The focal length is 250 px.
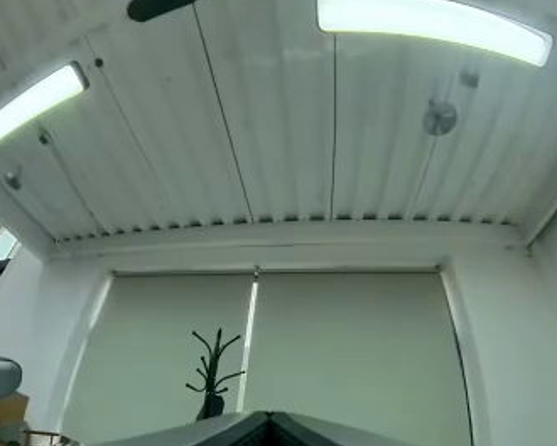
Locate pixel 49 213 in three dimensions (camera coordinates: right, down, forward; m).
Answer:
(-2.566, -0.247, 2.346)

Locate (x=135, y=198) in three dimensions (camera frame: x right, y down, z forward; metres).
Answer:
(-1.298, -0.270, 2.201)

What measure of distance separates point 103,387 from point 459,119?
342.9 centimetres

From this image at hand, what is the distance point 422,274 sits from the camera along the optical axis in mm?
2083

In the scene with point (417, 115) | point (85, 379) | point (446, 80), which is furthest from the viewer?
point (85, 379)

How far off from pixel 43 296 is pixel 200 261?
6.722 ft

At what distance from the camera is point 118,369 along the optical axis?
5.741 ft

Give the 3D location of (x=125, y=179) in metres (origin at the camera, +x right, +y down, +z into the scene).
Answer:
(-1.300, -0.420, 2.045)

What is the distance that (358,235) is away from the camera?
2.115 m

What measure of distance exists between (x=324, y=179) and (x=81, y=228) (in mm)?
2689

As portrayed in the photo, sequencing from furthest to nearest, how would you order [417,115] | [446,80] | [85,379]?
[85,379], [417,115], [446,80]

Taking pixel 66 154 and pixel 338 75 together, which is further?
pixel 66 154

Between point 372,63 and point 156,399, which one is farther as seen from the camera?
point 156,399

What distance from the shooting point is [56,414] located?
139.3 centimetres

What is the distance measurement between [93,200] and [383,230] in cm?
271.7

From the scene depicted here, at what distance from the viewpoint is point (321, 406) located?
1.422m

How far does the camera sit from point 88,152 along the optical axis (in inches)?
72.17

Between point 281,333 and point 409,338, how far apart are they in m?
1.011

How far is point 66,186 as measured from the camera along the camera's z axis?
2078mm

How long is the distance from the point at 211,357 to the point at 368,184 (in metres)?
1.671

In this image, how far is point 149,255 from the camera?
2.447 m

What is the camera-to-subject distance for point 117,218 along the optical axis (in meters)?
2.402

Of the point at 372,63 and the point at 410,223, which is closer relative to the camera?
the point at 372,63
